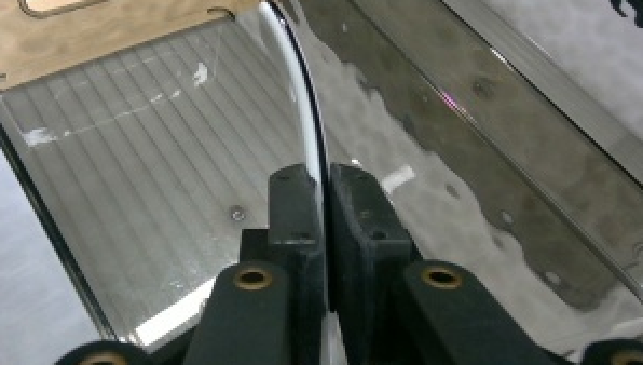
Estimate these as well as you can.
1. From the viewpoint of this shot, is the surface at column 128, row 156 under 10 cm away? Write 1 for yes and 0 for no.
0
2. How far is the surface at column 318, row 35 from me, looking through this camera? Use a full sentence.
In camera coordinates, the surface at column 318, row 35 has a depth of 23.7 cm.
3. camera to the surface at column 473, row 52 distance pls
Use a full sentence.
By my estimate, the surface at column 473, row 52 is 22.3 cm from the camera.
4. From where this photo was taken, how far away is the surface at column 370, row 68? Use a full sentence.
The surface at column 370, row 68 has a depth from the camera of 21.8 cm.
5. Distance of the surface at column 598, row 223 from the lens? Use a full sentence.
The surface at column 598, row 223 has a depth from the camera of 21.9 cm.
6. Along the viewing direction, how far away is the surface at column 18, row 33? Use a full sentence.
By my estimate, the surface at column 18, row 33 is 21.0 cm from the camera.
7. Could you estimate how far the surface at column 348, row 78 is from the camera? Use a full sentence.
By my estimate, the surface at column 348, row 78 is 23.3 cm from the camera.
